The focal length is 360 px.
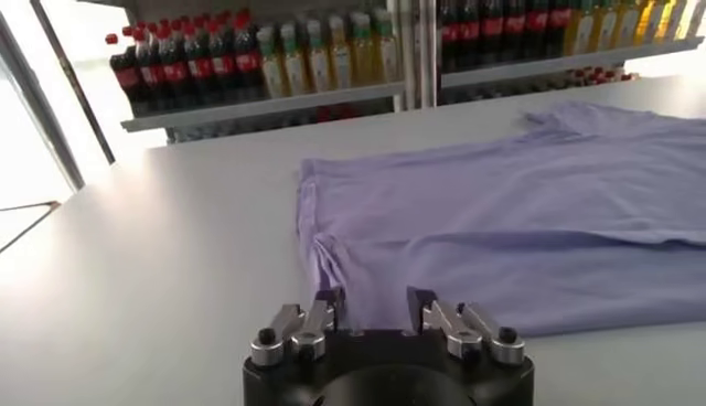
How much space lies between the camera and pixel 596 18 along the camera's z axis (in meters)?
1.128

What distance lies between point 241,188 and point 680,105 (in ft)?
2.242

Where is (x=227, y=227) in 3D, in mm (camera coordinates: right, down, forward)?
(-139, 23, 391)

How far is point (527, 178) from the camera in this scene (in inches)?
16.29

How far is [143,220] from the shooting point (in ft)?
1.379

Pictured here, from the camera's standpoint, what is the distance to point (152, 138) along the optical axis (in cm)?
145.0

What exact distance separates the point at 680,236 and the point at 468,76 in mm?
972

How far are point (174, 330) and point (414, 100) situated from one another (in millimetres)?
1005

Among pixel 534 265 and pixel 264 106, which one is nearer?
pixel 534 265

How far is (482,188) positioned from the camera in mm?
405

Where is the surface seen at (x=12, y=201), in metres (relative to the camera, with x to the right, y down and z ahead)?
(-1.850, -0.027, 1.931)

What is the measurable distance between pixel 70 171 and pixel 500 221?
220.2 centimetres

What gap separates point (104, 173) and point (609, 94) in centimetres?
86.1

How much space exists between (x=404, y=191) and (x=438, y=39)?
0.760 metres

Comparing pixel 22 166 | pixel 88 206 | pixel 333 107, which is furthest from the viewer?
pixel 22 166

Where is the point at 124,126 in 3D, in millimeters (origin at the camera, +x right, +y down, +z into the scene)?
(-731, -252, 1130)

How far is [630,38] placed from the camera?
1.167 metres

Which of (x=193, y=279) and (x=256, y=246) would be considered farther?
(x=256, y=246)

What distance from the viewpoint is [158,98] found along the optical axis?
3.658ft

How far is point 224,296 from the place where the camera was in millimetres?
299

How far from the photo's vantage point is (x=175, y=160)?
0.574 m

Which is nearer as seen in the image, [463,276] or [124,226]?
[463,276]

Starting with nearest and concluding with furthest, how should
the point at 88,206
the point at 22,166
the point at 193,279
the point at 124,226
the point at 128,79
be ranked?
the point at 193,279 < the point at 124,226 < the point at 88,206 < the point at 128,79 < the point at 22,166
